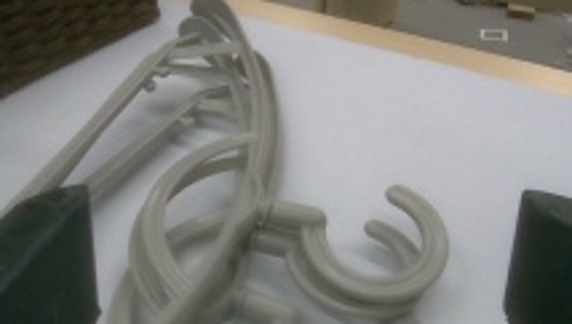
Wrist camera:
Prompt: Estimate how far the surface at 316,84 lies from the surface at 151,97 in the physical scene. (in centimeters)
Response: 12.4 centimeters.

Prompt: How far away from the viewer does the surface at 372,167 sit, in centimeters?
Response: 35.2 centimeters.

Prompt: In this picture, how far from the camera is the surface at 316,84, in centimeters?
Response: 44.3 centimeters.

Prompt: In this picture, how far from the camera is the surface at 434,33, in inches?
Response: 89.0 inches.

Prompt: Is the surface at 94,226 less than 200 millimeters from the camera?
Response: Nope.

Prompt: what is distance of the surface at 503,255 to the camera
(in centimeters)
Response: 29.2 centimeters.

